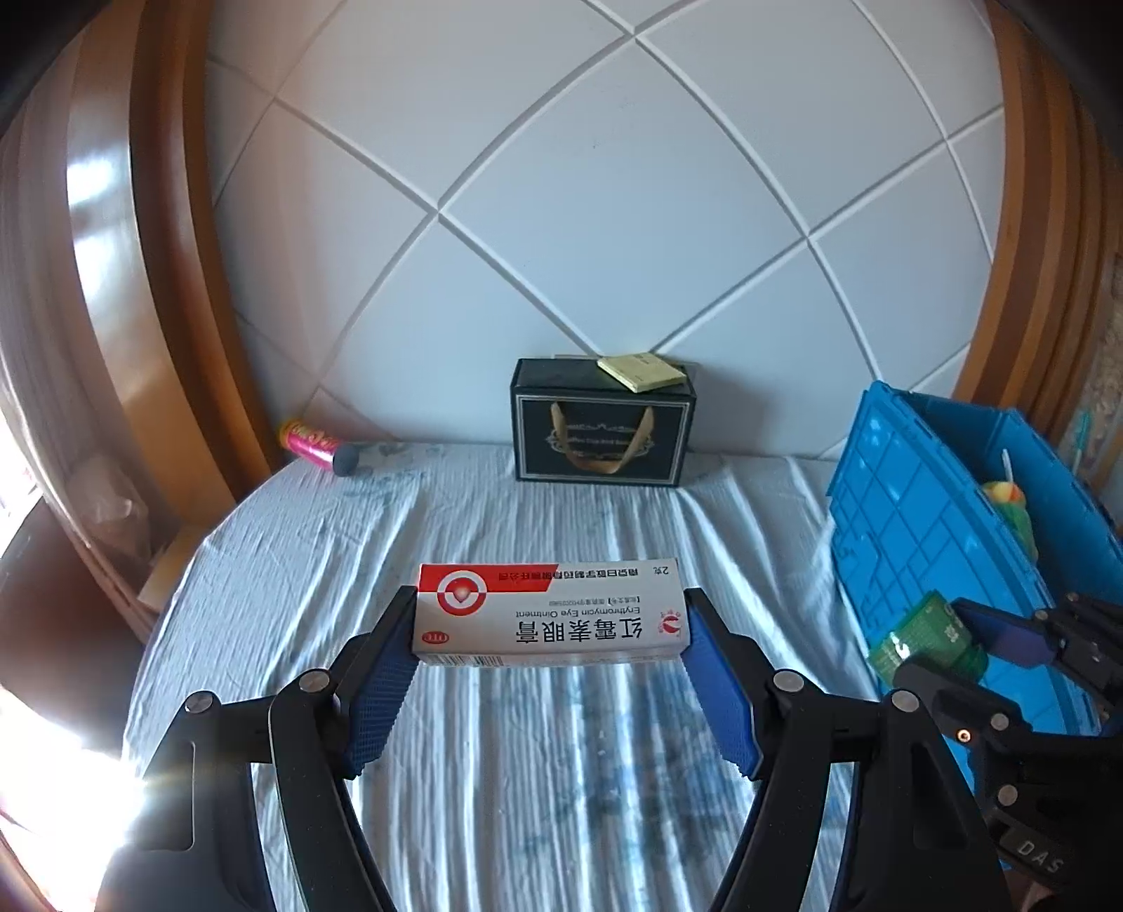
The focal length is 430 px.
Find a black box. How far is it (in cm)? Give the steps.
Position in the image: (575, 419)
Endpoints: (512, 417), (690, 424)
Size in the image = √((690 - 512)² + (424 - 417)²) = 178 px
Physical size ≈ 27.6 cm
Distance from the camera = focal length · physical size / size in the image = 430 · 27.6 / 178 = 66.7 cm
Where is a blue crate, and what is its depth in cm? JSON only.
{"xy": [918, 527], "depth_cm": 34.0}
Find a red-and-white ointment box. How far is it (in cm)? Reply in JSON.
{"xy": [489, 615], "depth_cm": 10.4}
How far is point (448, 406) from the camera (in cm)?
80.4
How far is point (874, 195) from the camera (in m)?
0.460
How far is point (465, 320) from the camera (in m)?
0.693
